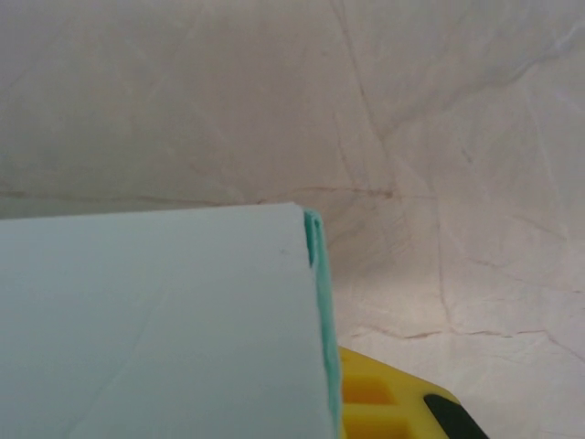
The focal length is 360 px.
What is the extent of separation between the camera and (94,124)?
0.276ft

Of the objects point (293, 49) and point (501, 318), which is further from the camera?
point (501, 318)

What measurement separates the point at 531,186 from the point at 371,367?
7.3 cm

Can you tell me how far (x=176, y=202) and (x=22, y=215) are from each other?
0.128 feet

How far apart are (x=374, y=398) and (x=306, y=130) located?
0.06 meters

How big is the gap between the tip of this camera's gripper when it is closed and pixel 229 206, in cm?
4.3

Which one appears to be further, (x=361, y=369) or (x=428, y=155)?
(x=428, y=155)

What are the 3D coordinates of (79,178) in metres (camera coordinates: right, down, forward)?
(-0.052, -0.010, 0.089)

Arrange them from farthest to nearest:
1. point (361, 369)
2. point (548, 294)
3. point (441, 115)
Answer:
point (548, 294) > point (441, 115) > point (361, 369)

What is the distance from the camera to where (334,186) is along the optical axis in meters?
0.10

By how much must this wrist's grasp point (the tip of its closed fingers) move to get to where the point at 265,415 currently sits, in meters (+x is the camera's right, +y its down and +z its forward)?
(-0.004, -0.012, -0.050)

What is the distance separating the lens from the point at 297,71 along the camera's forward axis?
0.08 meters

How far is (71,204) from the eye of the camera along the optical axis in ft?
0.30

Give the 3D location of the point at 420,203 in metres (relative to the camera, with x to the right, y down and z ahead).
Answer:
(0.038, -0.005, 0.102)

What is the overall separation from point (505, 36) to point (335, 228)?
63 mm

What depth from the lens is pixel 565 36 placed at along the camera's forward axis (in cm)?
8.8

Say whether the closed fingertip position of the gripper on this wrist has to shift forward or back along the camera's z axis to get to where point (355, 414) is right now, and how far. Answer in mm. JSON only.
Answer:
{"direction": "back", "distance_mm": 35}

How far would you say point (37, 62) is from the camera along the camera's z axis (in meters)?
0.08

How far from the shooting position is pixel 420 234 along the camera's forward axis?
10.6 centimetres

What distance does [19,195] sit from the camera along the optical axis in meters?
0.09

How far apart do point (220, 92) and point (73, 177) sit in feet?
0.14

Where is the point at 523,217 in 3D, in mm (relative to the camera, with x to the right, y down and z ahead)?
(71, -1, 107)

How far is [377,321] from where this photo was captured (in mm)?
117

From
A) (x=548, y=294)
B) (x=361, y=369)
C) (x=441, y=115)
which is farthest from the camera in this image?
(x=548, y=294)

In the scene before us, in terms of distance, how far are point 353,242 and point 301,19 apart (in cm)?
5.9

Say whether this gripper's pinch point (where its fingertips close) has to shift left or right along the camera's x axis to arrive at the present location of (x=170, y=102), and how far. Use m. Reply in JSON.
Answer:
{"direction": "left", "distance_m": 0.029}

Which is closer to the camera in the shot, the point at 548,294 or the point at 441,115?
the point at 441,115
